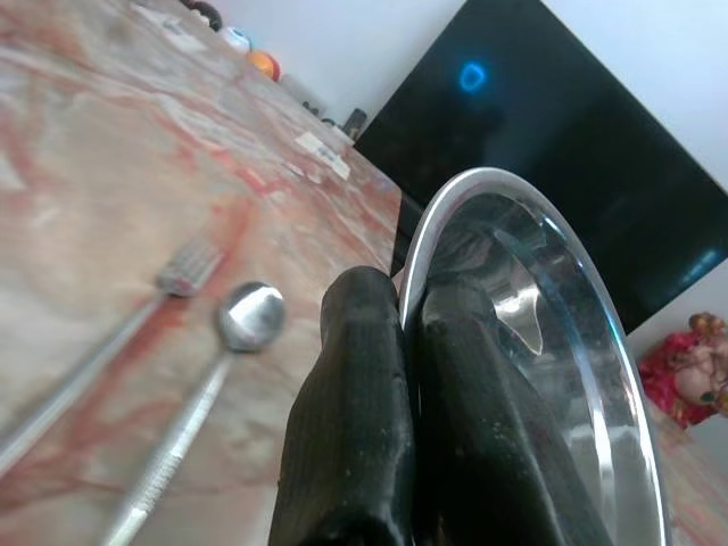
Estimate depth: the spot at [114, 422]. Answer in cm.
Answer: The distance from the camera to the spot at [114, 422] is 20.4 cm.
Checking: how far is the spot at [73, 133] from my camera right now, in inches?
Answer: The camera sees the spot at [73, 133] at a depth of 13.5 in.
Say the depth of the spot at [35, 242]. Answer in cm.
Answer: Seen from the camera, the spot at [35, 242] lies at a depth of 24.6 cm.
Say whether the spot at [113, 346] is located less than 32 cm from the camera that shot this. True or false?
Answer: true
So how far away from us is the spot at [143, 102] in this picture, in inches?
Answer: The camera is separated from the spot at [143, 102] by 18.3 in.
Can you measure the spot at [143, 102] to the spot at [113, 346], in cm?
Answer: The spot at [113, 346] lies at a distance from the spot at [143, 102] of about 32.8 cm.
